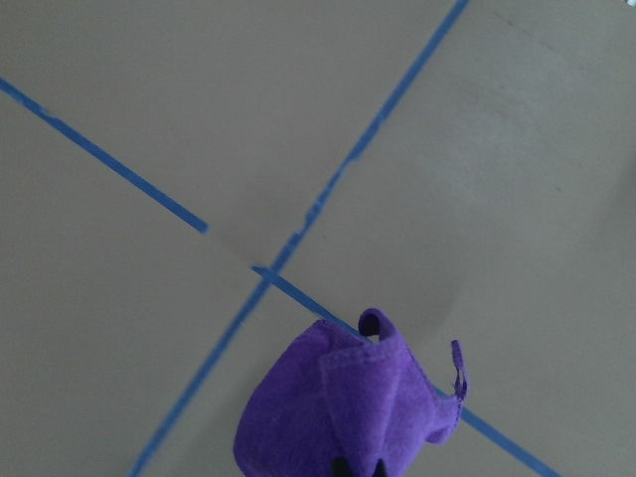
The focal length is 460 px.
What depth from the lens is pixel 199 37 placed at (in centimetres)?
44.6

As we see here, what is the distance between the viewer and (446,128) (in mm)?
425

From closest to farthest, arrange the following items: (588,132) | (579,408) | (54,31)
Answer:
(579,408), (588,132), (54,31)

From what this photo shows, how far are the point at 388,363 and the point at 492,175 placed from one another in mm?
298

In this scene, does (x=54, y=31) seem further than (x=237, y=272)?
Yes

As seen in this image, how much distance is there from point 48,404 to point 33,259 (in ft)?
0.437

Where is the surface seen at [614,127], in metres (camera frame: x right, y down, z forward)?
(0.270, -0.100, 0.419)

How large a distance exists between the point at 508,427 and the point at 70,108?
498mm

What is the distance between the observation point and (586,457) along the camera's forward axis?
389 millimetres

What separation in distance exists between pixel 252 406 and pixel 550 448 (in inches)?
11.84

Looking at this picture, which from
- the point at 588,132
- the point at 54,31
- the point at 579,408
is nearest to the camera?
the point at 579,408

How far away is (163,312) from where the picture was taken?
0.418 meters

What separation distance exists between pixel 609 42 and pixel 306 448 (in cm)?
45.9

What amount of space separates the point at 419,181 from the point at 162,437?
0.325 meters

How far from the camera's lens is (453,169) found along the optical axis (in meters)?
0.421

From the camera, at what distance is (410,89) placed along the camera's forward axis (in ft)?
1.414

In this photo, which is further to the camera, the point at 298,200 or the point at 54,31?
the point at 54,31

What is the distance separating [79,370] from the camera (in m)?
0.416

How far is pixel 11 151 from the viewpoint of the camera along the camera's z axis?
44.1 centimetres

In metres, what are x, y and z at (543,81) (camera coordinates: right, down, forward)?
(0.208, -0.144, 0.426)

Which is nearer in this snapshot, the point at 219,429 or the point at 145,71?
the point at 219,429

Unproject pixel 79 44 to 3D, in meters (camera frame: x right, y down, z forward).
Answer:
(-0.235, -0.190, 0.451)

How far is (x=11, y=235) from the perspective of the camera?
0.432 m
